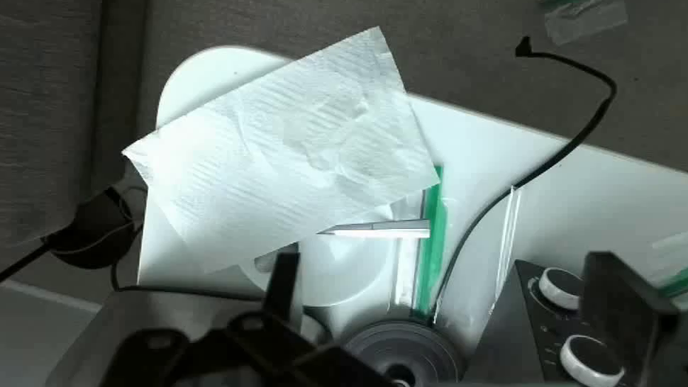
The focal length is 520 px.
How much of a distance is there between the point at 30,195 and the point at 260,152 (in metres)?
0.639

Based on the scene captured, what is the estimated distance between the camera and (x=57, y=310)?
4.799 ft

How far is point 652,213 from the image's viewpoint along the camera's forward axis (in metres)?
0.493

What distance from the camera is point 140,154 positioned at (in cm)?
52.6

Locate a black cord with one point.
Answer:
(567, 144)

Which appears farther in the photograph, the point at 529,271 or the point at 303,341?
the point at 529,271

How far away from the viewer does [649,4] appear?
112.4 centimetres

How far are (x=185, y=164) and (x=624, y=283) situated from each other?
1.484ft

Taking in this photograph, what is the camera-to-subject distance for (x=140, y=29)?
1.151m

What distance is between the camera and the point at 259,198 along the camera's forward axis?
1.710ft

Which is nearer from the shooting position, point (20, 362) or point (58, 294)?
point (20, 362)

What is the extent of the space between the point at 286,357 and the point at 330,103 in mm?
403

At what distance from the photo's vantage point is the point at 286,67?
0.482m

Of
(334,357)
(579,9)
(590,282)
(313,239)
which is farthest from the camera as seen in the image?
(579,9)

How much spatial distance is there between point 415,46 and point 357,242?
2.618 ft

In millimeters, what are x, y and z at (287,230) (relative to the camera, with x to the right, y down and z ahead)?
(-58, 38, 529)

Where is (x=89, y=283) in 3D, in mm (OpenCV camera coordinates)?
(-728, 260, 1479)

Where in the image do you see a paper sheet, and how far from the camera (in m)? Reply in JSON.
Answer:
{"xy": [298, 149], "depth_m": 0.502}

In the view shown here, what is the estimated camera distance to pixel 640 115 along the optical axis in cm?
119.7
